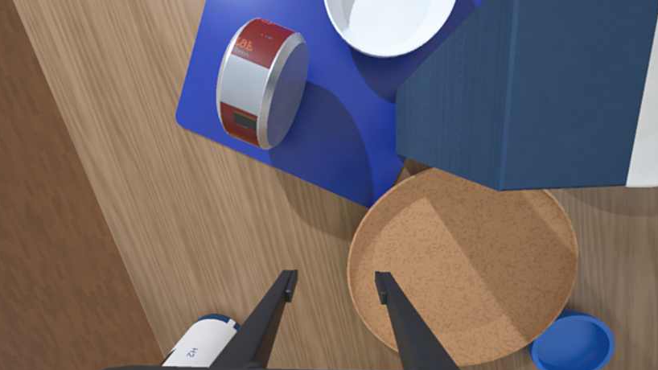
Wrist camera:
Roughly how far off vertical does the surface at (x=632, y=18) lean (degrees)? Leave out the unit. 90
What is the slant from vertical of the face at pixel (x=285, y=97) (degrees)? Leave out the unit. 0
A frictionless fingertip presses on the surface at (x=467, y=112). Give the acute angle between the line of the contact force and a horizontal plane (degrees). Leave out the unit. 0
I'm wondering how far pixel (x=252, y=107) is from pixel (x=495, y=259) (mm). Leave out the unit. 256
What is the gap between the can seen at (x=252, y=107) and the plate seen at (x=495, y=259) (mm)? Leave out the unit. 98
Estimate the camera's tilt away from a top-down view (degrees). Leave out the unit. 12
